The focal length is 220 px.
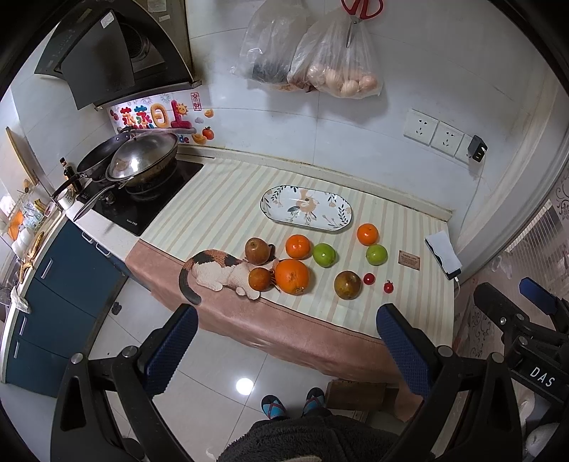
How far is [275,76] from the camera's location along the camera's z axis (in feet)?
1.38

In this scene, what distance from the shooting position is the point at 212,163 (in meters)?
0.82

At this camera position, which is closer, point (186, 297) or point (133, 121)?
point (186, 297)

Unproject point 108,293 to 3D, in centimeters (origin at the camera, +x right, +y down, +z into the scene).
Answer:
(-124.0, 36.6, 111.7)

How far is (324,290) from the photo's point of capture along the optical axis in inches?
20.09

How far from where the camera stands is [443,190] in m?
0.58

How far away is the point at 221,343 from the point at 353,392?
0.76 meters

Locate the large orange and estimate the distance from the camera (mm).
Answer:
(291, 277), 457 mm

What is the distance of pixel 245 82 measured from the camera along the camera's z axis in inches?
21.53

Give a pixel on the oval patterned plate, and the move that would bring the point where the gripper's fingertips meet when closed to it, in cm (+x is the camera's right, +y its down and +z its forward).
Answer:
(339,227), offset (15.0, -7.2, 46.5)

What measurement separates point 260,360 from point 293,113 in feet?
3.81

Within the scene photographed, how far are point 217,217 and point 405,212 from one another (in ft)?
2.04

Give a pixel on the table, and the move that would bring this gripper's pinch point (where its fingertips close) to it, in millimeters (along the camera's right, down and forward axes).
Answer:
(227, 199), offset (-191, -172, 561)

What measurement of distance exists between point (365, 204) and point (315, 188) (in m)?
0.17

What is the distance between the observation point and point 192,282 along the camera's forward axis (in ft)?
1.69

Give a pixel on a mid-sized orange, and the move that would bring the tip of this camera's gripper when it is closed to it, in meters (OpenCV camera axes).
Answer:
(298, 246), offset (0.031, -0.020, 0.401)

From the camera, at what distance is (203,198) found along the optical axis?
0.70m

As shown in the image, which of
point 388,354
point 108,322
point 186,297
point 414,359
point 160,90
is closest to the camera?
point 414,359

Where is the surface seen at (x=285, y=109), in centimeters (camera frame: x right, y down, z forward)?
(-0.1, -40.9, 59.1)

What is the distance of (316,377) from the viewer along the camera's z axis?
1.01m

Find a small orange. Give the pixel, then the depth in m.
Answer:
(367, 234), 0.564 m

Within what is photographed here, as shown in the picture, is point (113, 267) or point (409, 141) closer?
point (409, 141)

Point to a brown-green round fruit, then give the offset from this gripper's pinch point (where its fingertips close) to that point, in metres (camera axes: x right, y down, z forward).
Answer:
(347, 284), offset (0.136, 0.061, 0.331)
